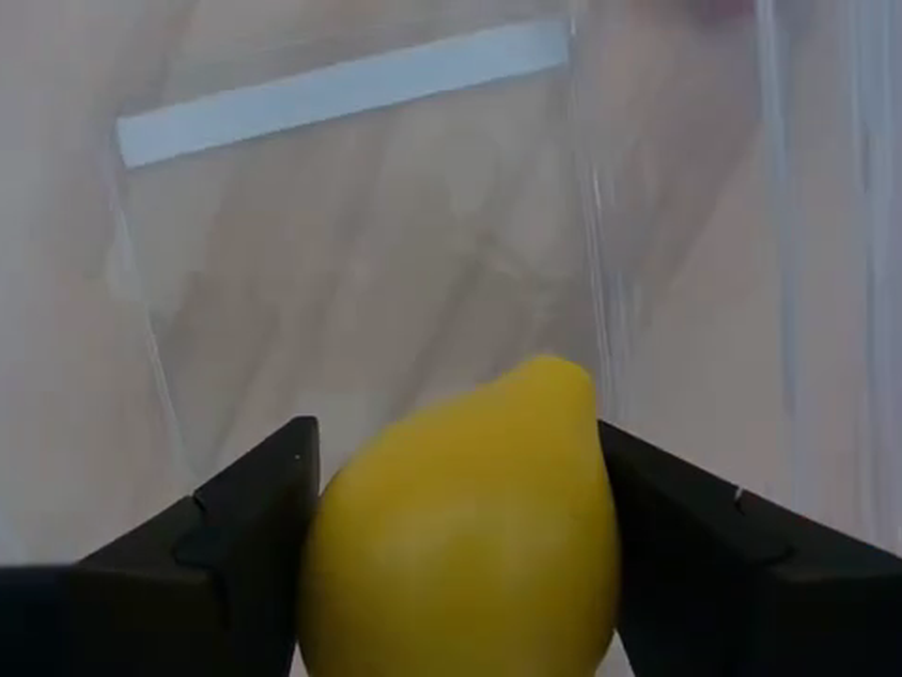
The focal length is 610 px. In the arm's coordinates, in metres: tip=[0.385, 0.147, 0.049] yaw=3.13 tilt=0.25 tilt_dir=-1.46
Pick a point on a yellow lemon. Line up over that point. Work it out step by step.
Yellow lemon: at (461, 516)
Spot straight below the gripper: (445, 450)
Gap right in the picture: about 0.000 m
Gap up in the picture: about 0.003 m
Picture right, in the arm's axes = (cos(yaw), sin(yaw)) = (cos(3.13), sin(3.13)) = (-1.000, 0.012)
Picture up, in the arm's axes = (-sin(yaw), cos(yaw)) = (-0.012, -1.000)
Move = gap right * picture right + gap up * picture up = 0.000 * (-1.000, 0.012) + 0.003 * (-0.012, -1.000) = (0.000, -0.003) m
New position = tip + move = (0.385, 0.147) + (0.000, -0.003) = (0.385, 0.144) m
Length of the move = sqrt(0.000^2 + (-0.003)^2) = 0.003 m
Already lined up (within 0.02 m)? 0.003 < 0.02, so yes
